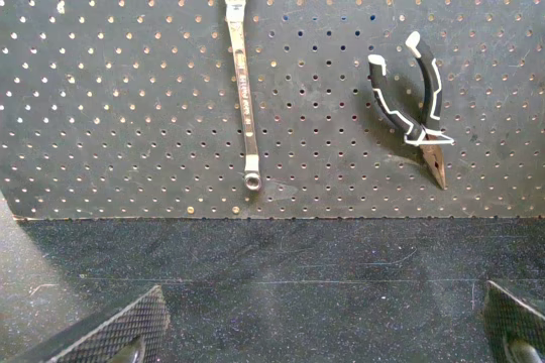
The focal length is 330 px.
(1) How far is it from the fingertips to the pegboard at (120,120)?
Solution: 32.7 centimeters
